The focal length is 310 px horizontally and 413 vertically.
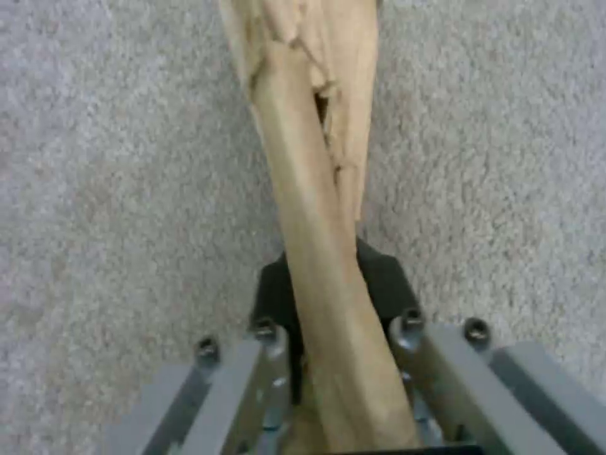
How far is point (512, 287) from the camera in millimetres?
139

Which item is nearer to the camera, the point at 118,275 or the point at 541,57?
the point at 118,275

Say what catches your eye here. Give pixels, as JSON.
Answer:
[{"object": "crumpled brown paper", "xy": [316, 208]}]

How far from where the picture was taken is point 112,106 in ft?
0.435

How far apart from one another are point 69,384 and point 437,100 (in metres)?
0.179

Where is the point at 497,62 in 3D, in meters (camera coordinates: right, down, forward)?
(0.101, -0.063, 0.161)

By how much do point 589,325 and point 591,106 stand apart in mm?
87

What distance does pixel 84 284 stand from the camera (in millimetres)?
119

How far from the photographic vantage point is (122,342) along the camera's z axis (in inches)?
4.59

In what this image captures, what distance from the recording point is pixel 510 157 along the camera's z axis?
0.151 m

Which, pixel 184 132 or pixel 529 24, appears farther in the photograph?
pixel 529 24

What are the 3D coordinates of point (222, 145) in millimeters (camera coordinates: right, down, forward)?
(-34, -26, 134)

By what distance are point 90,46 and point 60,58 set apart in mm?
13

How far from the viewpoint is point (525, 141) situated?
6.06 inches

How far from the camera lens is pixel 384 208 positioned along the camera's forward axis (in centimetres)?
14.0

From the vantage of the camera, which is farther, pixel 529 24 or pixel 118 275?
pixel 529 24

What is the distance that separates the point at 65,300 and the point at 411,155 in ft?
0.495

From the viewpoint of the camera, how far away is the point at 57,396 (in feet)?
0.364
